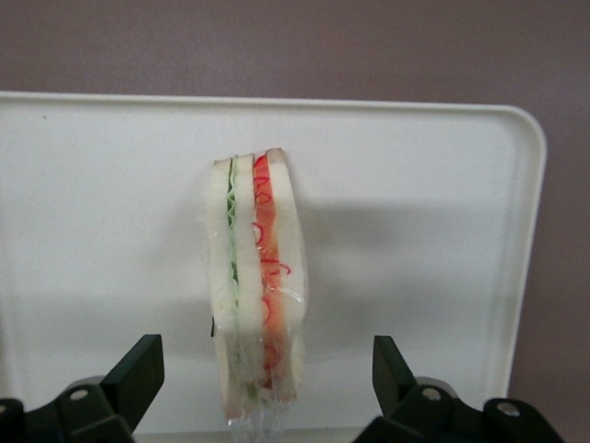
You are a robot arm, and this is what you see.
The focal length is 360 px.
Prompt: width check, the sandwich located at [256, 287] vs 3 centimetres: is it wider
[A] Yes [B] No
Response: A

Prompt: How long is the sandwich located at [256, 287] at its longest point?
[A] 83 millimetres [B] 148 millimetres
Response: B

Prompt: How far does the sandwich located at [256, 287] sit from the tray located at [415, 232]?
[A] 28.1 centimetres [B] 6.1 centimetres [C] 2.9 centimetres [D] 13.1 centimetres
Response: D

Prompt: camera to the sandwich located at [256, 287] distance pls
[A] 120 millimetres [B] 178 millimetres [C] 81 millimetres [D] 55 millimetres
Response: B

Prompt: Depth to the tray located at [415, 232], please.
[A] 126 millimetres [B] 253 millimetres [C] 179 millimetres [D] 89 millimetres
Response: B

